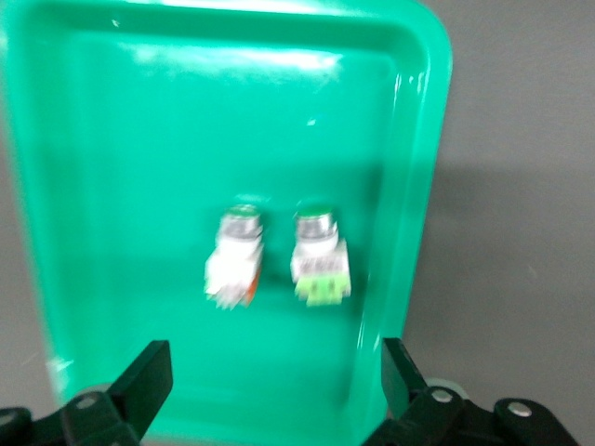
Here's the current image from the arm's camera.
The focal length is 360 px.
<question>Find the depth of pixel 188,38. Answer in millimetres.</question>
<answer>Depth: 227 mm.</answer>
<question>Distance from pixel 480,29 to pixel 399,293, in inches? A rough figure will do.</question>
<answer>Best guess: 7 in.</answer>
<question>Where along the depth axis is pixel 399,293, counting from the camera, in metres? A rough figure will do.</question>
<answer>Its depth is about 0.24 m.</answer>
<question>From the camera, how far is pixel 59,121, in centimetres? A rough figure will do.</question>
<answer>Its depth is about 24 cm.</answer>
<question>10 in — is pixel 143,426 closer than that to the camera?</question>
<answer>Yes.</answer>
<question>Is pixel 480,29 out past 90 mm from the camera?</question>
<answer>Yes.</answer>
